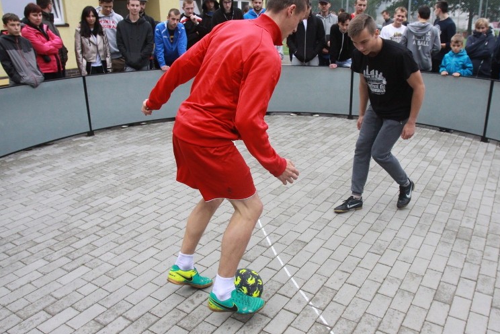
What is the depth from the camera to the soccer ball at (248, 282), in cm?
300.0
